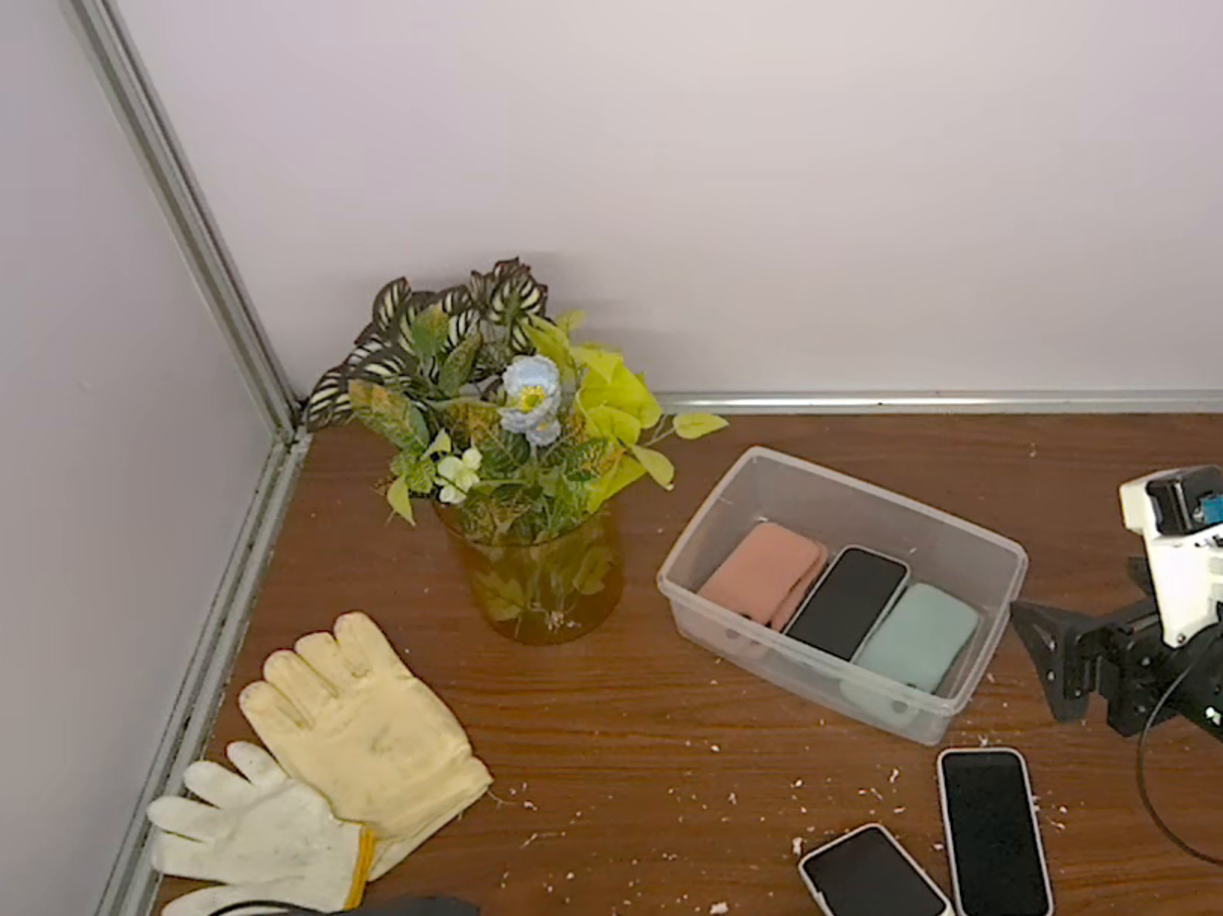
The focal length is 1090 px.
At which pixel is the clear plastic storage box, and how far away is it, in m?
(865, 603), 1.048 m
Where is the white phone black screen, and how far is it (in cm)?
(990, 809), 92.0 cm
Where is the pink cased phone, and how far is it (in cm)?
(767, 576), 106.6 cm
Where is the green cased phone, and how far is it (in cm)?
(922, 623), 103.6 cm
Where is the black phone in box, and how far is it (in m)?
(843, 612), 1.046 m
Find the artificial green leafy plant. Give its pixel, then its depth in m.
(509, 421), 0.870 m
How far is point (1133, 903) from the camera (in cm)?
87.9
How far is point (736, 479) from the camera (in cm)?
105.9
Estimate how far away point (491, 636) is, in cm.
104.4
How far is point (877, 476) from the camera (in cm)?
103.4
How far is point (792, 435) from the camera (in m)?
1.213
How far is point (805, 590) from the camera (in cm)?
106.2
